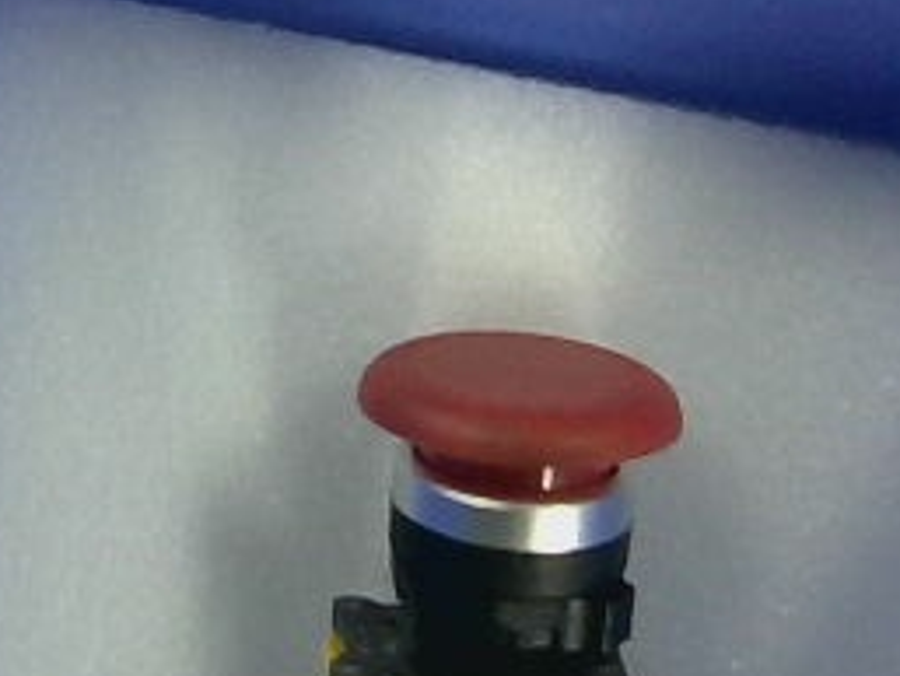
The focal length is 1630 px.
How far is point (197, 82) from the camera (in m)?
0.216
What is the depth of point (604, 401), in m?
0.192
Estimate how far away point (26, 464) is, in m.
0.225
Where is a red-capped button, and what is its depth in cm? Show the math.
Location: (506, 415)
Opposite edges: (369, 416), (681, 416)
Apparent span = 681 - 369 = 312 px
Actual span ≈ 3.9 cm
Depth = focal length × actual span / apparent span = 1630 × 3.9 / 312 = 20.4 cm
